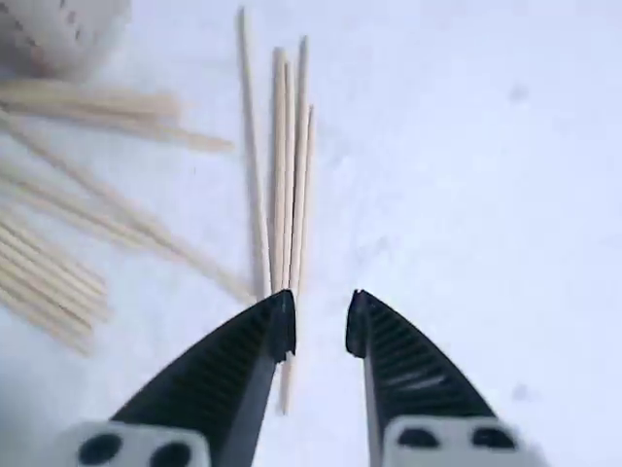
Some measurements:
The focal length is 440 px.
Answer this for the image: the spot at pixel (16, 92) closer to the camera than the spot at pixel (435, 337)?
yep
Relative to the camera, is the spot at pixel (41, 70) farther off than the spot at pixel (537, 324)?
nope
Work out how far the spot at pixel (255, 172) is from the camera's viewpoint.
The spot at pixel (255, 172) sits about 10.3 inches away.
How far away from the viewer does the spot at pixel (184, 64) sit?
Looks like 9.9 inches.
